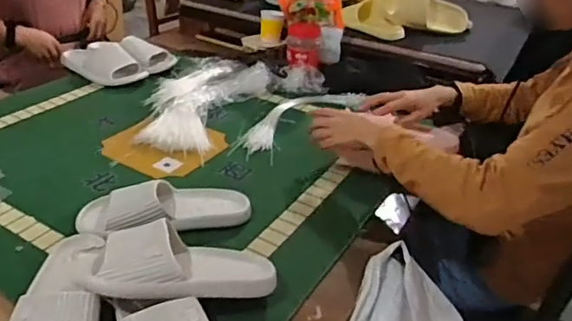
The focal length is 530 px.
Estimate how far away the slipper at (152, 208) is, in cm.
85.4
